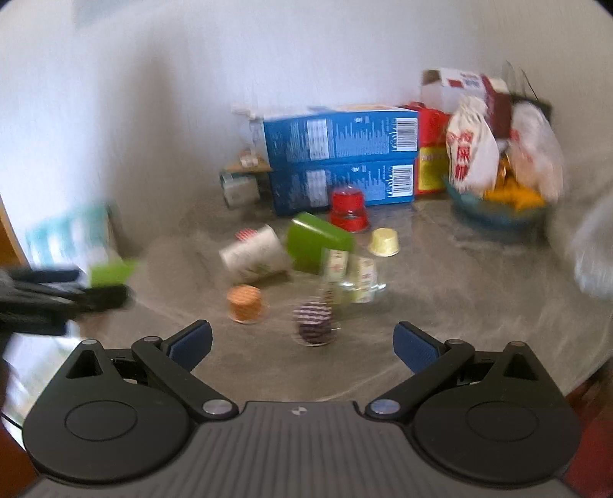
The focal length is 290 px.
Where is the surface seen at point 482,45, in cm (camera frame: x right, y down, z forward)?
(56.4, -66.7, 58.0)

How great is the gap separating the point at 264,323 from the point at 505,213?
1.364 ft

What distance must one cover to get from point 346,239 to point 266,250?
10.5 centimetres

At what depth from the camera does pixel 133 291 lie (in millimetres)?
415

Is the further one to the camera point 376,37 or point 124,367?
point 376,37

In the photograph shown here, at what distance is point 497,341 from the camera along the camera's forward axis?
254 mm

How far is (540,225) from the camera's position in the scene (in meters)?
0.396

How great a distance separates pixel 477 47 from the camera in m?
0.588

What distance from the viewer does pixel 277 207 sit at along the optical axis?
22.48 inches

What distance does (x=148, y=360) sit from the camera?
0.072 meters

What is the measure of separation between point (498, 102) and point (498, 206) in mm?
463

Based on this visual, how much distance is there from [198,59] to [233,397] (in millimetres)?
763

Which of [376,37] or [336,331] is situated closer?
[336,331]

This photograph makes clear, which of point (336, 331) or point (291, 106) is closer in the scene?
point (336, 331)

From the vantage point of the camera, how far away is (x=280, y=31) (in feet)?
1.867

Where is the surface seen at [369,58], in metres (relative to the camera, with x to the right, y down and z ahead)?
(0.178, -0.534, 0.625)

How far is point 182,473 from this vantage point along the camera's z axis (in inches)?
1.35
